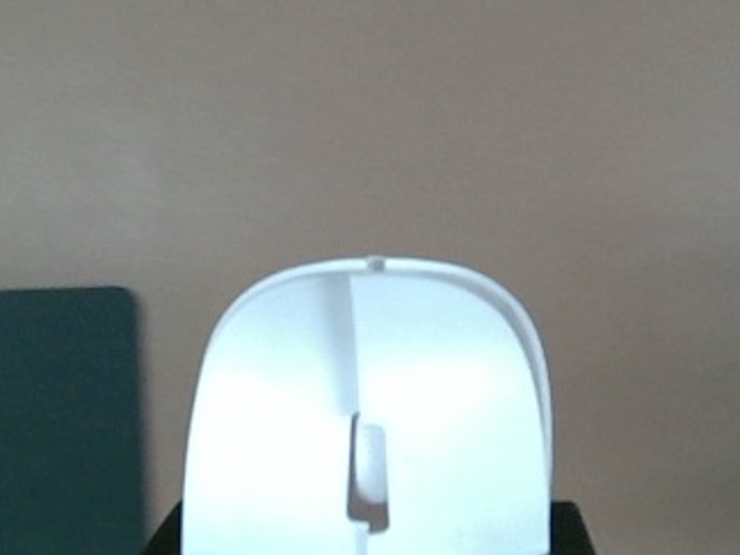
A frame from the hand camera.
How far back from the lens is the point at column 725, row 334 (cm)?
37.5 cm.
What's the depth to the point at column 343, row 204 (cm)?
38.7 cm.
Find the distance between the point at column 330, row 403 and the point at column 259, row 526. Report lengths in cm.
2.1 cm.
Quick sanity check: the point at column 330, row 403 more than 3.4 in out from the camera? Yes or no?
Yes.
